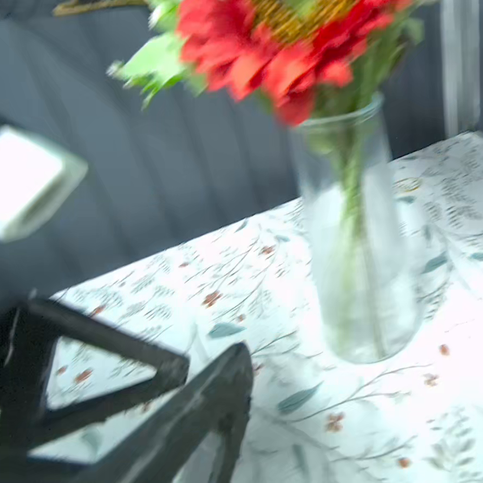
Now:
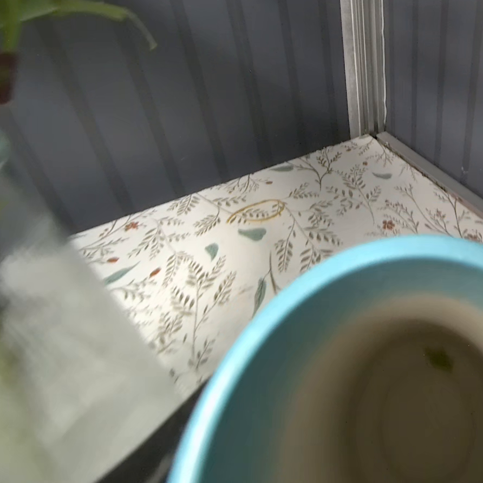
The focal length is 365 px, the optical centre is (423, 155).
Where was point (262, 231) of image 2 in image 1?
[412, 197]
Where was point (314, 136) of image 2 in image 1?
[420, 138]
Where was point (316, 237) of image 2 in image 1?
[455, 199]
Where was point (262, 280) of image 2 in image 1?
[426, 225]
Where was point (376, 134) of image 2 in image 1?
[472, 131]
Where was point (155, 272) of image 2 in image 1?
hidden
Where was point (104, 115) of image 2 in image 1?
hidden
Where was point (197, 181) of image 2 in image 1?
hidden
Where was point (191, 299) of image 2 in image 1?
hidden
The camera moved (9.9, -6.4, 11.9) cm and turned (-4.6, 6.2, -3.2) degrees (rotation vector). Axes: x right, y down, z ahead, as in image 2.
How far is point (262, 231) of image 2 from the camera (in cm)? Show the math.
Same point in image 1: (412, 197)
Lens distortion: small
Corrected for the turn = (412, 197) rotated by (4.6, -6.2, 3.2) degrees = (371, 166)
Parallax in x = 371 - 262 = 109 px
Pixels from centre = 371 - 423 = -52 px
Depth = (focal length * move right - pixels from centre * move ahead) / parallax = (365 * 9.9 - (-52) * 11.9) / 109 = (3613.5 - (-618.8)) / 109 = 4232.3 / 109 = 38.8 cm
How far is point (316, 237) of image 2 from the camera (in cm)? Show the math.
Same point in image 1: (455, 199)
Lens distortion: small
Corrected for the turn = (455, 199) rotated by (4.6, -6.2, 3.2) degrees = (414, 170)
Parallax in x = 414 - 316 = 98 px
Pixels from centre = 414 - 423 = -9 px
Depth = (focal length * move right - pixels from centre * move ahead) / parallax = (365 * 9.9 - (-9) * 11.9) / 98 = (3613.5 - (-107.1)) / 98 = 3720.6 / 98 = 38.0 cm
